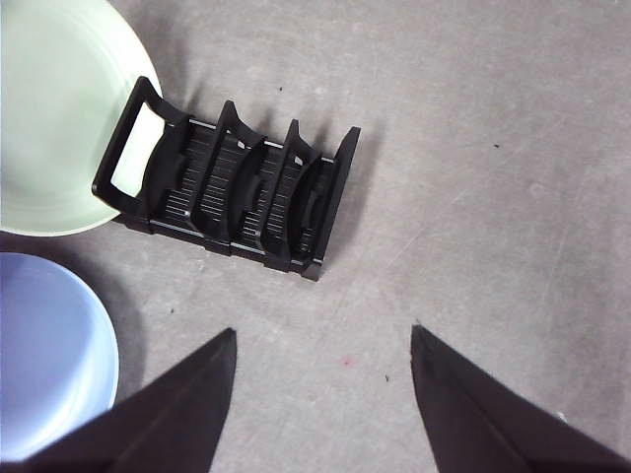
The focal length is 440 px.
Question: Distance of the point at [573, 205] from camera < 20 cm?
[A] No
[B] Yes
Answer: A

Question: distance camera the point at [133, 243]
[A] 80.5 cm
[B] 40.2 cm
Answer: B

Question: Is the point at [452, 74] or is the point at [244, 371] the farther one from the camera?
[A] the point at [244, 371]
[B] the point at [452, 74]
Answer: B

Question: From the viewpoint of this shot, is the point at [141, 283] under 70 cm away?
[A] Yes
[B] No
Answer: A

